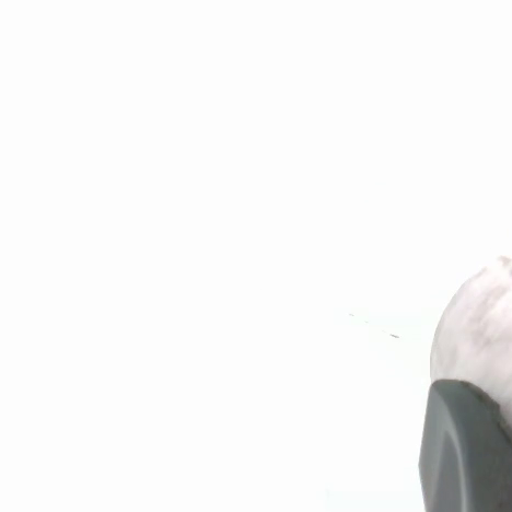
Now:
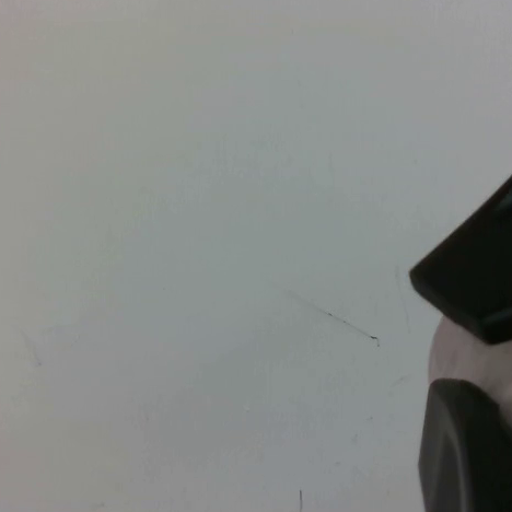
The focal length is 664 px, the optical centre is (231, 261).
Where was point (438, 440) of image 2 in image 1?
on the gripper
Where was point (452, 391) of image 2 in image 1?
on the gripper
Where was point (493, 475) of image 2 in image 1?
on the gripper
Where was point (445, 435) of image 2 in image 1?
on the gripper
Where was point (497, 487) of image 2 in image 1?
on the gripper
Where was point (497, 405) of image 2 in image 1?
on the gripper
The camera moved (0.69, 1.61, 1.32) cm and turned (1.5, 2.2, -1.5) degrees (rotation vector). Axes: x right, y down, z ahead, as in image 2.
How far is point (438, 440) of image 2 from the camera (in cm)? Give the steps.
Match in image 1: it moves with the camera, so can't triangulate
Depth by eye ≈ 10.8 cm
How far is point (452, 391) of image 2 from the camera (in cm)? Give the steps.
Match in image 1: it moves with the camera, so can't triangulate
Depth by eye ≈ 10.8 cm
